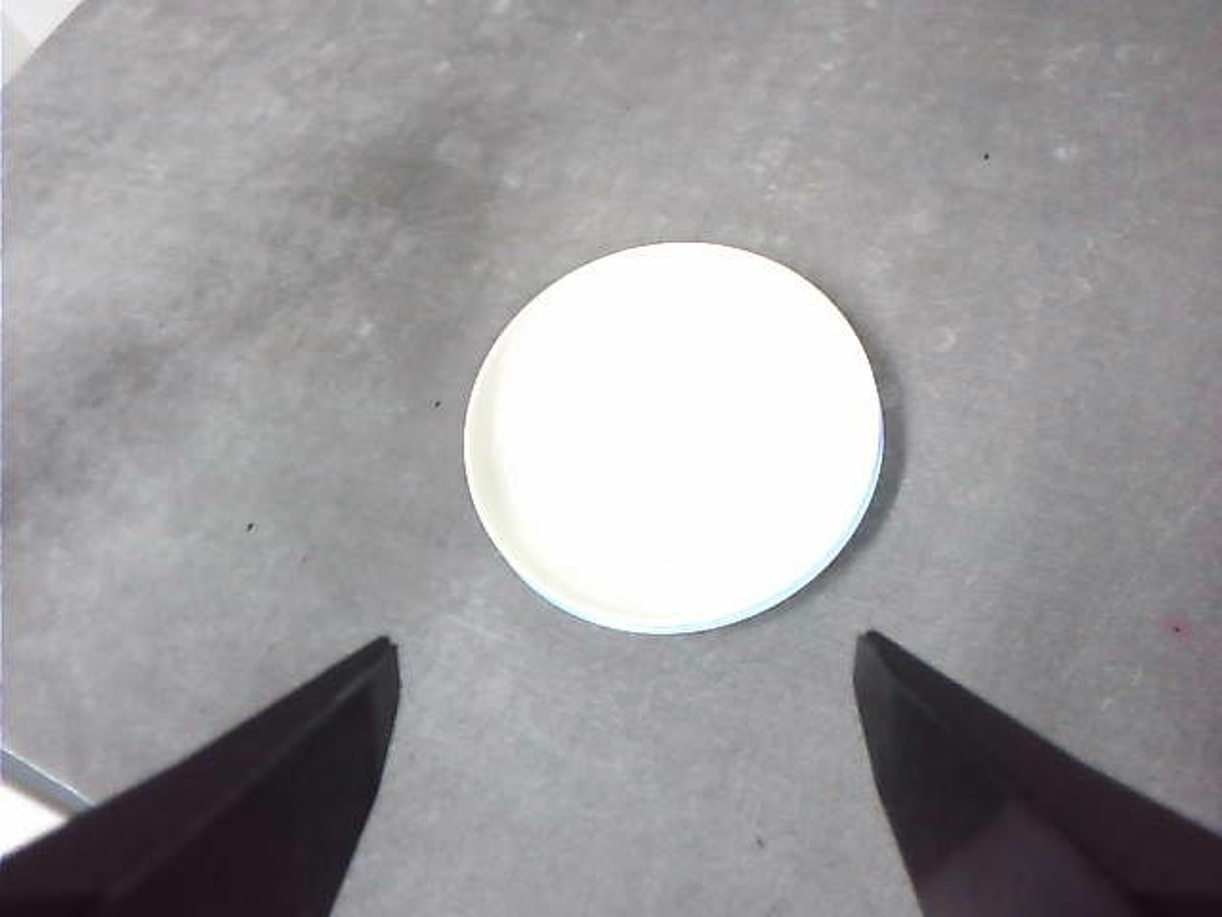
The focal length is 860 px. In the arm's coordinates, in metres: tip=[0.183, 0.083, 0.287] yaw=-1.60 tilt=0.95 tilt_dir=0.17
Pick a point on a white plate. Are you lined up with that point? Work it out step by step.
White plate: pixel (674, 436)
Spot straight below the gripper: (798, 873)
Error right in the picture: about -0.040 m
Error up in the picture: about 0.201 m
Picture right, in the arm's axes = (cos(yaw), sin(yaw)) = (cos(-1.60), sin(-1.60)) = (-0.029, -1.000)
Picture up, in the arm's axes = (-sin(yaw), cos(yaw)) = (1.000, -0.029)
Move = error right * picture right + error up * picture up = -0.040 * (-0.029, -1.000) + 0.201 * (1.000, -0.029) = (0.202, 0.034) m
Goal = tip + move = (0.183, 0.083) + (0.202, 0.034) = (0.385, 0.117) m
Distance to move = sqrt(0.202^2 + 0.034^2) = 0.205 m
Lined up (within 0.02 m)? 0.205 >= 0.02, so no
